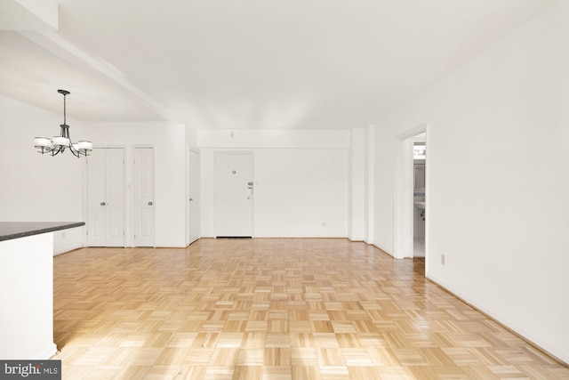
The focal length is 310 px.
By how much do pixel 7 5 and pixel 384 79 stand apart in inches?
139

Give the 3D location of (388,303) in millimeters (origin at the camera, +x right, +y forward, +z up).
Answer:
(1067, 3127, -1162)

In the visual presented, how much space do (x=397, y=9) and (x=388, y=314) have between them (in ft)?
8.46

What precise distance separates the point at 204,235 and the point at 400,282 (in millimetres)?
4806

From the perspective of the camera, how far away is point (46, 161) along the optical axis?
5.13 meters

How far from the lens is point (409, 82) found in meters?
3.86

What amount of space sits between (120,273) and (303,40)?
3.82m

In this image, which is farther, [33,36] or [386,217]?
[386,217]

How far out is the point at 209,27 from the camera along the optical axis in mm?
2547

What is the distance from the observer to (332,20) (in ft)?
8.00

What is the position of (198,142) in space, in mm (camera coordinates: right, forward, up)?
(-1971, 7035, 1082)

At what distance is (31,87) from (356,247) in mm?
5761

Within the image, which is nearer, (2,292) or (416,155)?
(2,292)

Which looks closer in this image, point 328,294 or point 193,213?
point 328,294

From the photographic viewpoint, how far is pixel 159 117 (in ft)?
18.1

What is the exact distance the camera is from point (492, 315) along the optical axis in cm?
278

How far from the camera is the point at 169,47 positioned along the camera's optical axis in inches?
115

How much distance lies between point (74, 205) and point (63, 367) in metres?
4.71

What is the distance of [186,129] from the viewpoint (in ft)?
20.4

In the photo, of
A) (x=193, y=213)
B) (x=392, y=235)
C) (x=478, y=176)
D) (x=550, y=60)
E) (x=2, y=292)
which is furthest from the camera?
(x=193, y=213)

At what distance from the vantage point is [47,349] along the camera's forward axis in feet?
6.94

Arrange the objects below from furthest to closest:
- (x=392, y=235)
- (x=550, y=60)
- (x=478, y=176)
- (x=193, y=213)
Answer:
(x=193, y=213) → (x=392, y=235) → (x=478, y=176) → (x=550, y=60)

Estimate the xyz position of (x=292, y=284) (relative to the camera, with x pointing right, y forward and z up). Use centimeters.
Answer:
(9, 376, -116)
